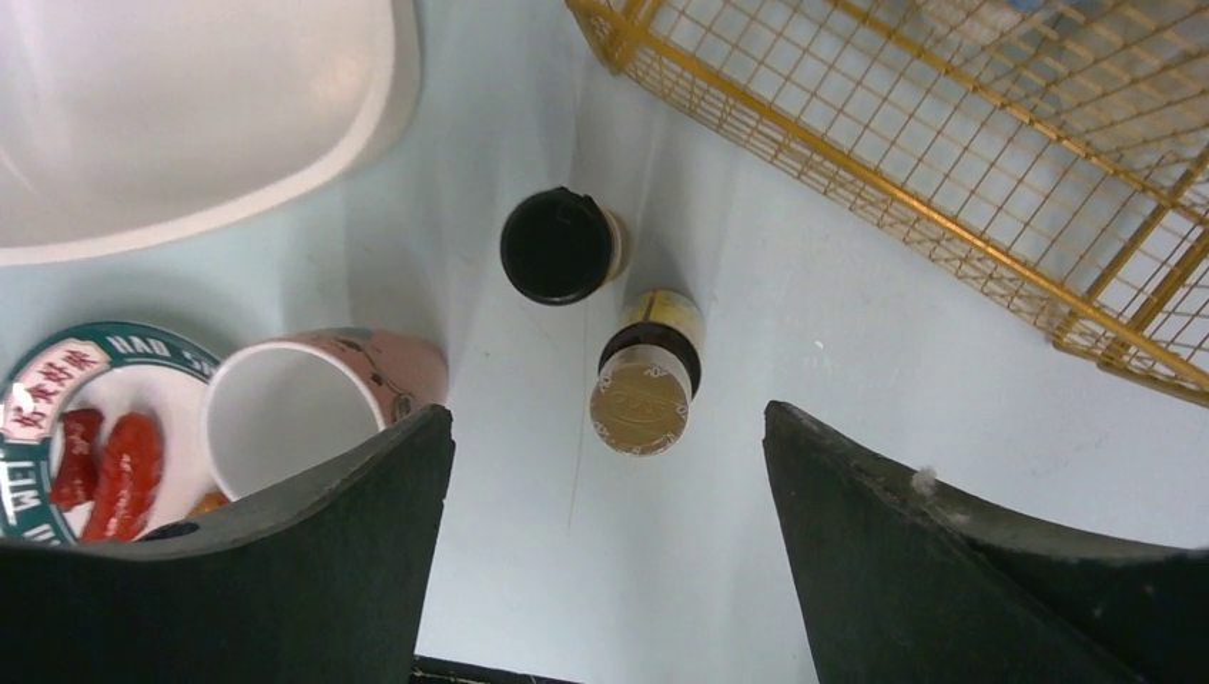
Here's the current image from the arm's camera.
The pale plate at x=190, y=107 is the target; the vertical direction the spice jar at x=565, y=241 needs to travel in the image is up.
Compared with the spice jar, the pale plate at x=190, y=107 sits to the left in the photo.
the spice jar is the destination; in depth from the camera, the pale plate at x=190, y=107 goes closer
